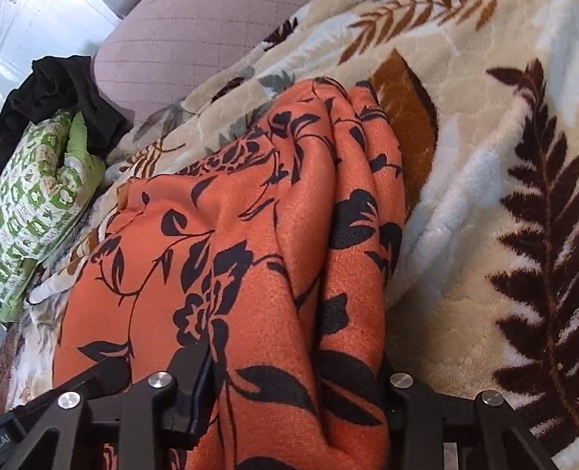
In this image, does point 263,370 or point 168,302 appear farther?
point 168,302

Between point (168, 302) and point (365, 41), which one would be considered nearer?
point (168, 302)

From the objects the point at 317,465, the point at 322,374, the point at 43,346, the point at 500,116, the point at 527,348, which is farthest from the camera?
the point at 43,346

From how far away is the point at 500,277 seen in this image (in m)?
0.122

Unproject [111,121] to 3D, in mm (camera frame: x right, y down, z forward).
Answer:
(-306, -198, 456)

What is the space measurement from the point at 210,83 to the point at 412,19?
300 mm

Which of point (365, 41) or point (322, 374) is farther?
point (365, 41)

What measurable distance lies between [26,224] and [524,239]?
26.60 inches

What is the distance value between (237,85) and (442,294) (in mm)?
363

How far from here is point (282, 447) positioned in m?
0.059

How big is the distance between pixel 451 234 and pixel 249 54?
1.246 feet

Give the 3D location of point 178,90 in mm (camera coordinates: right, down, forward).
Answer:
(-173, -228, 434)

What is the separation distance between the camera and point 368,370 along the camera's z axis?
77 mm

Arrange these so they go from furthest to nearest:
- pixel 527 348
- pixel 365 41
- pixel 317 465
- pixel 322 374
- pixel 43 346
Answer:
pixel 43 346, pixel 365 41, pixel 527 348, pixel 322 374, pixel 317 465

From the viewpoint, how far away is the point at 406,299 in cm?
14.7

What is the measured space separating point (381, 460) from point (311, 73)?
0.332 m

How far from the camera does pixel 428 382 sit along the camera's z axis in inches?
4.73

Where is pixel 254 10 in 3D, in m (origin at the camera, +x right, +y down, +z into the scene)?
(-0.045, -0.311, 0.353)

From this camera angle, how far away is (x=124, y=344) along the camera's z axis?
164mm

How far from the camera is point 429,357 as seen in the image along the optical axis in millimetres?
126

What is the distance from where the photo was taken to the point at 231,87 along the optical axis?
39.0 centimetres

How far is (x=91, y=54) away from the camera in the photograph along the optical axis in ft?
2.084
